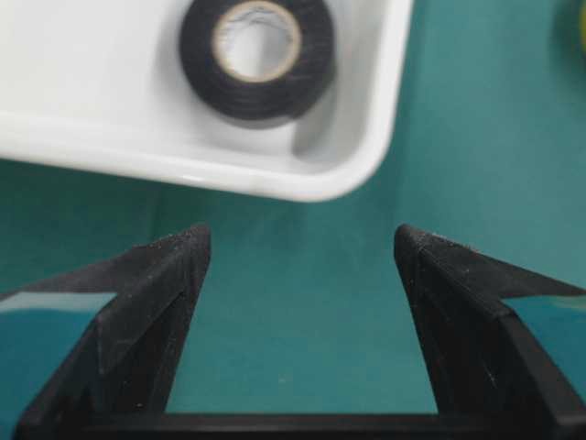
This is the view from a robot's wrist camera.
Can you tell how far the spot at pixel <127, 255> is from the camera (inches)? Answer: around 5.2 inches
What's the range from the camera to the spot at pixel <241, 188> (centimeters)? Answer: around 23.2 centimeters
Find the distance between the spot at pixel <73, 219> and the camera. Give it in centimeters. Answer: around 27.4 centimeters
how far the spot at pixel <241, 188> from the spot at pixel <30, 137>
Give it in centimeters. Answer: around 9.0 centimeters
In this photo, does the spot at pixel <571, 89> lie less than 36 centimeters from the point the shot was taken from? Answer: yes
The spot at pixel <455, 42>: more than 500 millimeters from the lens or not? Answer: no
